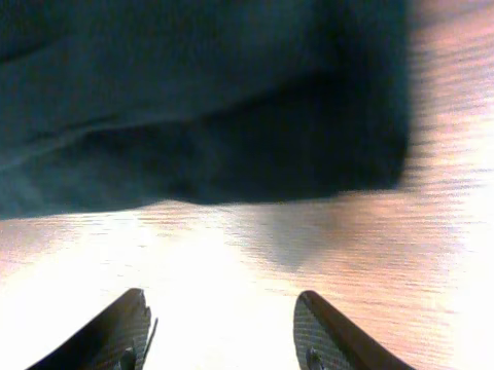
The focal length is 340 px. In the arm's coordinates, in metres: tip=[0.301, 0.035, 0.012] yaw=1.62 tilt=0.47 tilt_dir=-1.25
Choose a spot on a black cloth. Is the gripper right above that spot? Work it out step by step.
Black cloth: at (96, 106)
Going straight down, the gripper lands at: (251, 254)
Error right in the image ≈ -0.043 m
Error up in the image ≈ 0.049 m
Image right, in the arm's axes = (cos(yaw), sin(yaw)) = (cos(1.62), sin(1.62)) = (-0.049, 0.999)
Image up, in the arm's axes = (-sin(yaw), cos(yaw)) = (-0.999, -0.049)
Move = error right * image right + error up * image up = -0.043 * (-0.049, 0.999) + 0.049 * (-0.999, -0.049) = (-0.047, -0.045) m
New position = tip + move = (0.301, 0.035) + (-0.047, -0.045) = (0.254, -0.010) m
Length of the move = sqrt((-0.047)^2 + (-0.045)^2) = 0.065 m
Lined up (within 0.02 m)? 0.065 >= 0.02, so no
